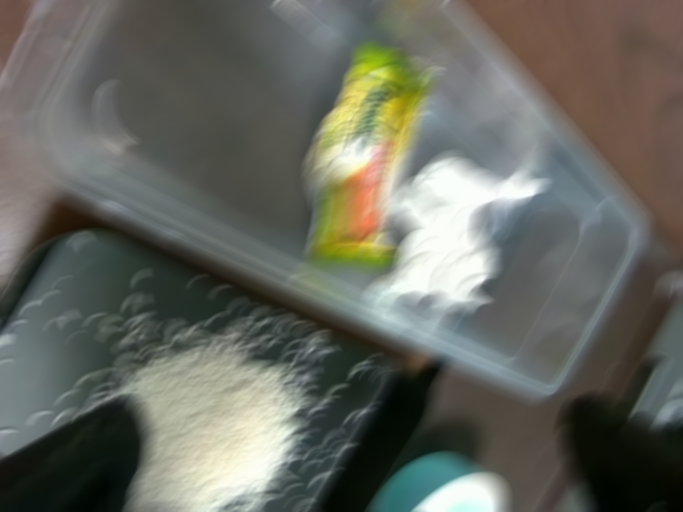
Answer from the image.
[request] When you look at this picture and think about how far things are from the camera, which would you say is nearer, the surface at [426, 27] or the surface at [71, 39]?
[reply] The surface at [71, 39].
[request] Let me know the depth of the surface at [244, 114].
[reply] 25.9 centimeters.
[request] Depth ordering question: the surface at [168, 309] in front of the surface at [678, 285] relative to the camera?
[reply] Yes.
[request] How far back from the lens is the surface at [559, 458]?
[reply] 52.8 centimeters.
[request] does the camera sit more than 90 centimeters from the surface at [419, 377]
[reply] No.
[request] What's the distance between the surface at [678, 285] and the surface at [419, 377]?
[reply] 36.5 centimeters.
